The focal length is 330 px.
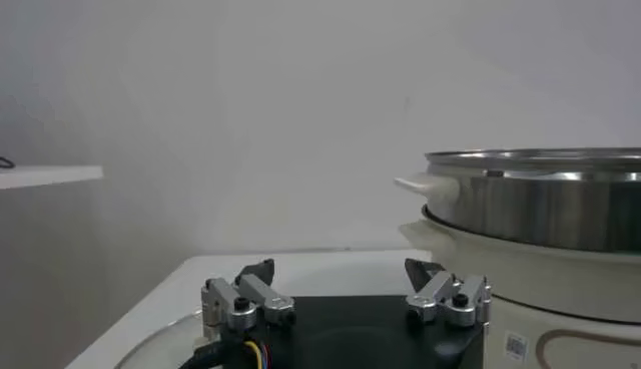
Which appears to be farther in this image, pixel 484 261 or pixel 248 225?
pixel 248 225

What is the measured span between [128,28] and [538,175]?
0.740 m

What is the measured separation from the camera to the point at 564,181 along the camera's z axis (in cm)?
24.6

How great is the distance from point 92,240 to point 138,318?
363 millimetres

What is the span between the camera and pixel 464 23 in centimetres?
65.6

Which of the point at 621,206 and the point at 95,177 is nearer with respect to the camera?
the point at 621,206

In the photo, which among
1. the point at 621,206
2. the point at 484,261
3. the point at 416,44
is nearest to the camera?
the point at 621,206

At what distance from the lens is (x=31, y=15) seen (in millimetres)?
634

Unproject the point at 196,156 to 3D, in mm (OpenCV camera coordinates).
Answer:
(-268, -65, 693)

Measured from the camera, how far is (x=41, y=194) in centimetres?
69.4

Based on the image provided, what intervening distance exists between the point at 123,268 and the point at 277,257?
35.7 cm

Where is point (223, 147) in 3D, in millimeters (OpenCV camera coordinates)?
(-210, -83, 691)

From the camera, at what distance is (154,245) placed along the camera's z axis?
727 mm

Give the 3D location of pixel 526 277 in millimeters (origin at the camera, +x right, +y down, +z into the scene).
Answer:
(165, 73, 266)

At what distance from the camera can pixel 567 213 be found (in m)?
0.245

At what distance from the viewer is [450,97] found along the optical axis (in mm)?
682

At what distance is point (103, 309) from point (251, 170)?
47.9 cm

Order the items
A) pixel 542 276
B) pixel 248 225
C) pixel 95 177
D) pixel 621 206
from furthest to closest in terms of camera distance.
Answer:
1. pixel 248 225
2. pixel 95 177
3. pixel 542 276
4. pixel 621 206

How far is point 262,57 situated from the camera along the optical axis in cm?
66.0

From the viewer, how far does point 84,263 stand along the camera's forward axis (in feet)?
2.399

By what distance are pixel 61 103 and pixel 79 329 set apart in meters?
0.511

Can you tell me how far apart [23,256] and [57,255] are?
74mm

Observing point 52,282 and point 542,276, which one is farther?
point 52,282
